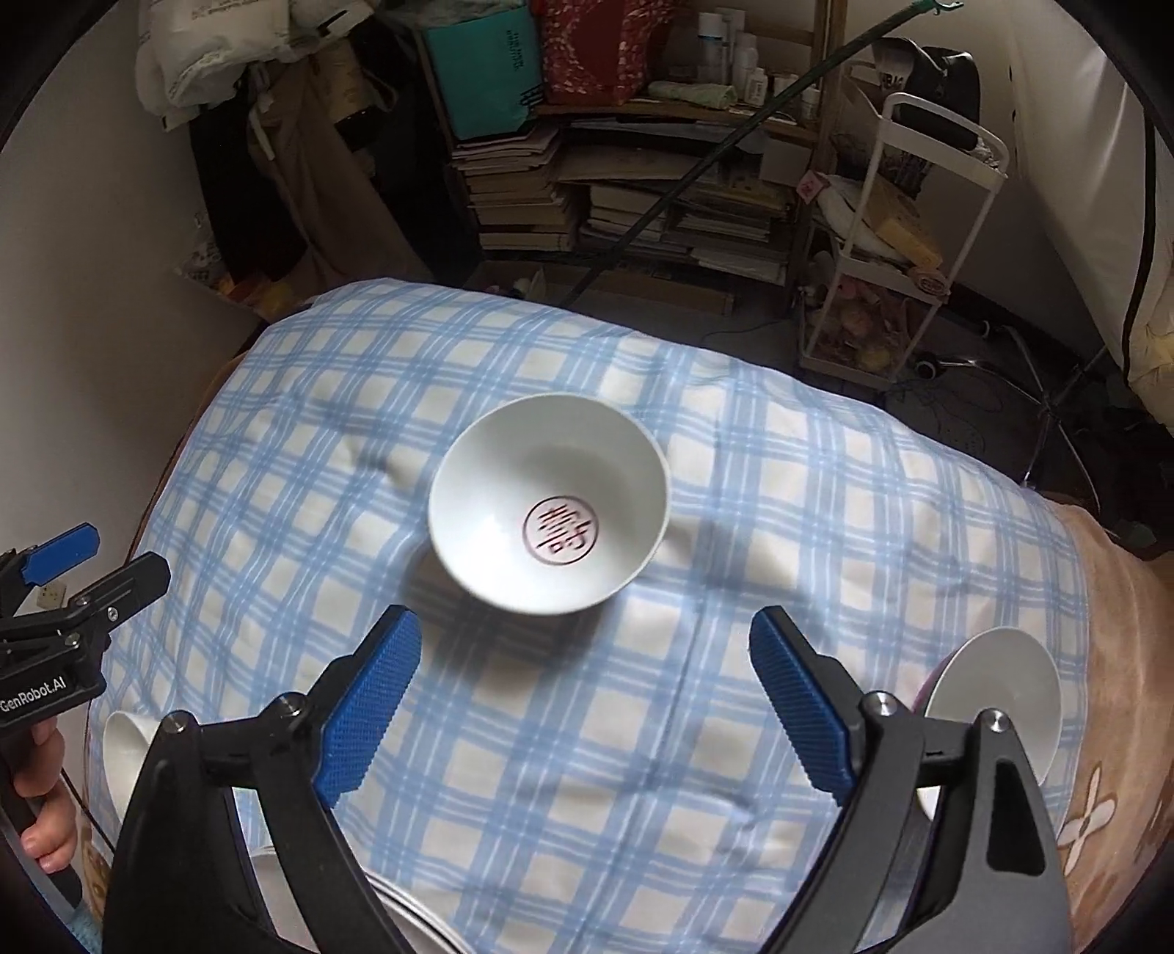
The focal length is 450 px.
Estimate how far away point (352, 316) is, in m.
0.367
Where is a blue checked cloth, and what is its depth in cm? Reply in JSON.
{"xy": [596, 780], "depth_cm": 19.0}
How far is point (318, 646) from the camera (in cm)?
22.6
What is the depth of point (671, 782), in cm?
18.5
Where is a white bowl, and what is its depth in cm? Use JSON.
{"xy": [548, 501], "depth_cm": 25.7}
